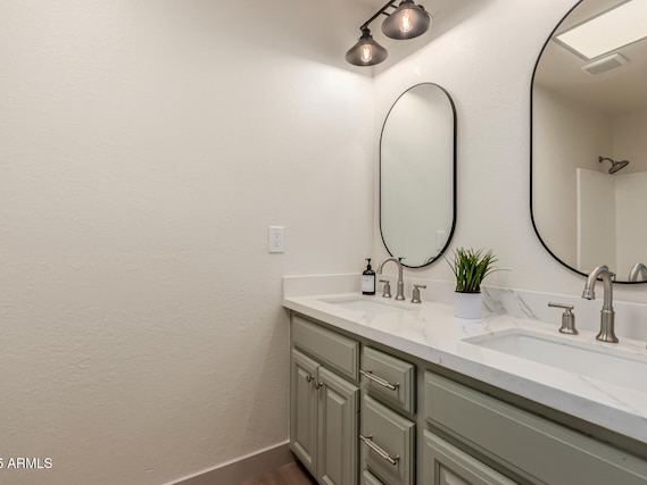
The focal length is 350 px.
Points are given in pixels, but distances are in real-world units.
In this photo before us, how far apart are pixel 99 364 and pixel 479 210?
5.46 feet

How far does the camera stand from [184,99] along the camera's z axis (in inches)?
61.6

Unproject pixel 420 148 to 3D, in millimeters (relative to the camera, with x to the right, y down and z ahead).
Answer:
(498, -484, 1773)

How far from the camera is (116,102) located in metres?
1.44

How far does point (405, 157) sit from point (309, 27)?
856 millimetres

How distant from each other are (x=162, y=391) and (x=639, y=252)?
1.81m

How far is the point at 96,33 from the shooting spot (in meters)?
1.41

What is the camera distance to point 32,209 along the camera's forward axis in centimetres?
131

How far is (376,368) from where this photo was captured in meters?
1.14

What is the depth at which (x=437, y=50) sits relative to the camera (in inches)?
66.2

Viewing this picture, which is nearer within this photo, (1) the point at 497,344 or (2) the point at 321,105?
(1) the point at 497,344

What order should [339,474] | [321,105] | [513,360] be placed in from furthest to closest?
[321,105] → [339,474] → [513,360]

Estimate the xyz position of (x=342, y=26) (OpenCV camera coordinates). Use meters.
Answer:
(0.11, -1.22, 1.96)

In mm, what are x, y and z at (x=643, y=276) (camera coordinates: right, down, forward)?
(930, 99, 982)

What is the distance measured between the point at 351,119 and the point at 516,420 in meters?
1.69

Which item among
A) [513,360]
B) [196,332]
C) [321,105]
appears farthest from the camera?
[321,105]

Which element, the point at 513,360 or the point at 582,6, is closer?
the point at 513,360

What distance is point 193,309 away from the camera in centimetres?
158

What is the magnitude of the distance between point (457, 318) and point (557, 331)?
315 mm

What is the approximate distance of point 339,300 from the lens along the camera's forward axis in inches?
70.7

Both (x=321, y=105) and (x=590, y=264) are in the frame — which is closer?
(x=590, y=264)

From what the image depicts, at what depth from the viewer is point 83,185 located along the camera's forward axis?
1.38 metres

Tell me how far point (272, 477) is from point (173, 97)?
1808 millimetres
